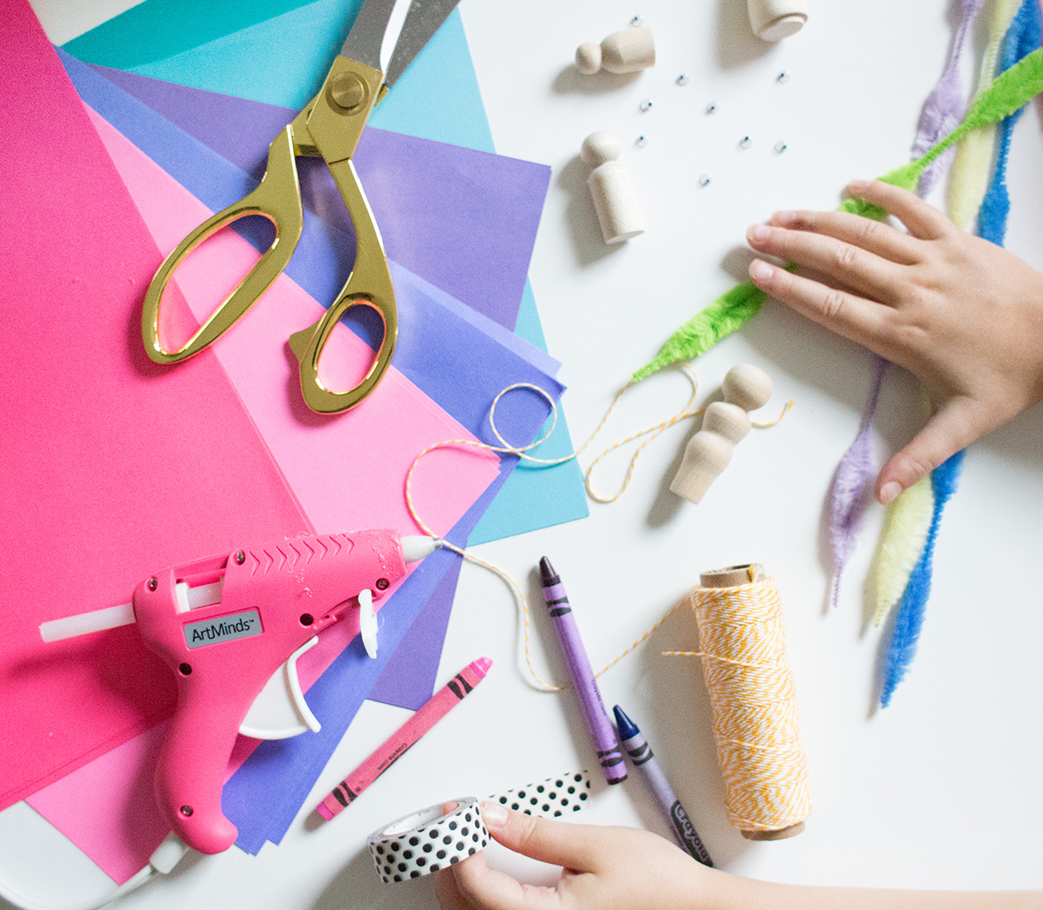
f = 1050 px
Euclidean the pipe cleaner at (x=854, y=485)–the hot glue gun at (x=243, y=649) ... 24.5 cm
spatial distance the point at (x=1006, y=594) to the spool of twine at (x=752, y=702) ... 12.2 cm
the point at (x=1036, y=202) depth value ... 43.4 cm
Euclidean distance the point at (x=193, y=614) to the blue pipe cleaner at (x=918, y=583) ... 28.0 cm
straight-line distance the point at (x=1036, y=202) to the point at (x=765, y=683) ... 22.9 cm
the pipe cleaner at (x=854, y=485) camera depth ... 42.3 cm
